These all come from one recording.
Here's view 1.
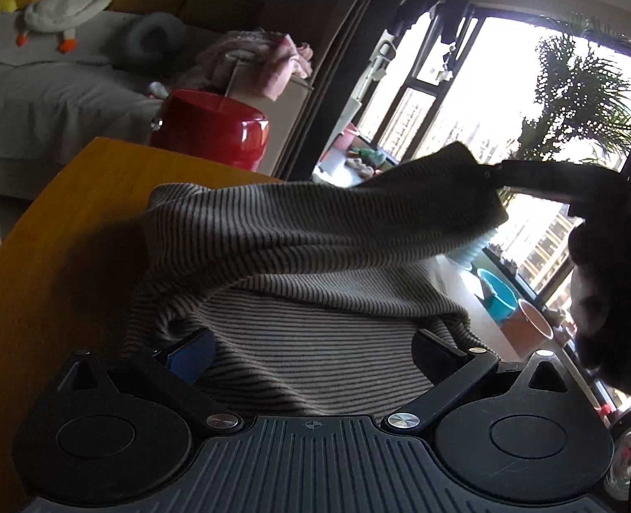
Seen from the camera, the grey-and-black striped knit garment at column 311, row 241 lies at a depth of 0.180 meters.
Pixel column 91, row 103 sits 0.621 meters from the camera.
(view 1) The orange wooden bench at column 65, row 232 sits 0.173 meters from the camera.
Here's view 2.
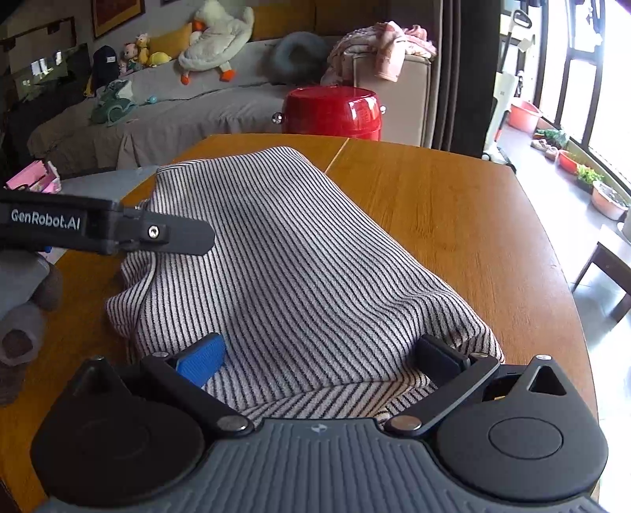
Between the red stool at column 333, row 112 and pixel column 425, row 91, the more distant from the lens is pixel column 425, row 91.
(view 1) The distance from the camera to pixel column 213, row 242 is 0.157 meters.
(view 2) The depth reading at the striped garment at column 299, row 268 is 0.171 meters.
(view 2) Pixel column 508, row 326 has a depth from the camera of 0.177 meters.
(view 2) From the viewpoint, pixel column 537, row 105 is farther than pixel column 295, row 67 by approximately 1.352 meters.
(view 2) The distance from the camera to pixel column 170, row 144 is 1.091 meters.
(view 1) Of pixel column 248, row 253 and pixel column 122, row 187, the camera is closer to pixel column 248, row 253.
